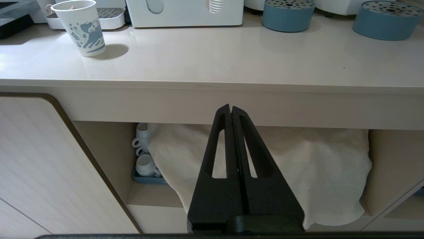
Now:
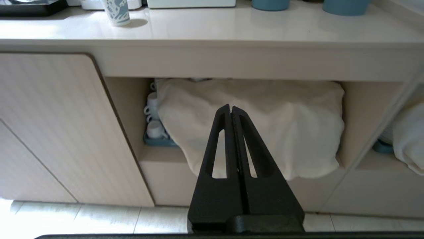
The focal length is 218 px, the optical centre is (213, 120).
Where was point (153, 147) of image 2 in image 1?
[144, 186]
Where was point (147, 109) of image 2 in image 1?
[136, 142]
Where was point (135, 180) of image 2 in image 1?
[123, 223]
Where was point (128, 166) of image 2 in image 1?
[113, 210]
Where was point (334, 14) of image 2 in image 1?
[369, 36]
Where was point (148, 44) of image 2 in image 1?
[125, 86]
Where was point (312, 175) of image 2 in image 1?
[332, 223]
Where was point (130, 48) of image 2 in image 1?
[102, 90]
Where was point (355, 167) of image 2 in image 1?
[385, 215]
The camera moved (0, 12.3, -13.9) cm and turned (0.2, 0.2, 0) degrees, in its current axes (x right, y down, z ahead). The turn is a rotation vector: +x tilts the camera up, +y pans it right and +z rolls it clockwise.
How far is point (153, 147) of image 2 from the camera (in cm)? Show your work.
Match in image 1: (144, 186)
Lens distortion: small
With the camera's turn undone = (144, 186) rotated by (-0.2, -0.2, 0) degrees = (143, 187)
Disparity in y = 187 - 147 = 40 px
Pixels from centre = 187 - 120 = 67 px
Depth = (focal length × move down - pixels from centre × move ahead) / disparity = (218 × 12.3 - 67 × (-13.9)) / 40 = (2681.4 - (-931.3)) / 40 = 3612.7 / 40 = 90.3 cm
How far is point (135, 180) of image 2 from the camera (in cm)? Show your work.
Match in image 1: (123, 223)
Lens distortion: small
With the camera's turn undone = (123, 223) rotated by (-0.2, -0.2, 0) degrees = (122, 224)
Disparity in y = 224 - 180 = 44 px
Pixels from centre = 224 - 120 = 104 px
Depth = (focal length × move down - pixels from centre × move ahead) / disparity = (218 × 12.3 - 104 × (-13.9)) / 44 = (2681.4 - (-1445.6)) / 44 = 4127 / 44 = 93.8 cm
